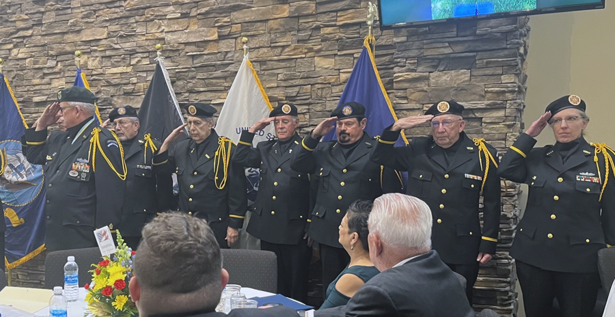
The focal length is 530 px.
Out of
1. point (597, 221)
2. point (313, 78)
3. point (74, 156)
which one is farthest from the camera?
point (313, 78)

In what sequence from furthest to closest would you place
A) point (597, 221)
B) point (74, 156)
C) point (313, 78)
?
point (313, 78) → point (74, 156) → point (597, 221)

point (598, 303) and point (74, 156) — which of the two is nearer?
point (598, 303)

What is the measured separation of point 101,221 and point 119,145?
54 cm

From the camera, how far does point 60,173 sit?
11.8ft

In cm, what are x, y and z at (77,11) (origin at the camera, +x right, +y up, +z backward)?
(-223, 143, -514)

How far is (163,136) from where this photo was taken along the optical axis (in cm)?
463

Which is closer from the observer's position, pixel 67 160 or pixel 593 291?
pixel 593 291

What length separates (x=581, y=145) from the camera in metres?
2.98

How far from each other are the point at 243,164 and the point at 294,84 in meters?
0.94

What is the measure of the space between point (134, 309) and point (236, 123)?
9.12 feet

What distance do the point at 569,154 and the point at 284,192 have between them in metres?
1.82

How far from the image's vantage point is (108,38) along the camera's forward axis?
5.03 m

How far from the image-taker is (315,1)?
14.3ft

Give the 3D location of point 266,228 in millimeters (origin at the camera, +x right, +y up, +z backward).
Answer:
(-293, -496, -3758)

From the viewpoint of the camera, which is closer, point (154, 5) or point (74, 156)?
point (74, 156)

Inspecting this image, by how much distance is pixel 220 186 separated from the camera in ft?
12.7

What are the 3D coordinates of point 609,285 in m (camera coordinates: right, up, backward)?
(1.44, -0.61, -2.54)

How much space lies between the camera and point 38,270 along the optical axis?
5.23 meters

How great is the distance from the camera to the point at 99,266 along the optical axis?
6.05ft

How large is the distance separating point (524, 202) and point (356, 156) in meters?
1.41

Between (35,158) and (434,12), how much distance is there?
313 centimetres

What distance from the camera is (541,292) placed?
2982mm
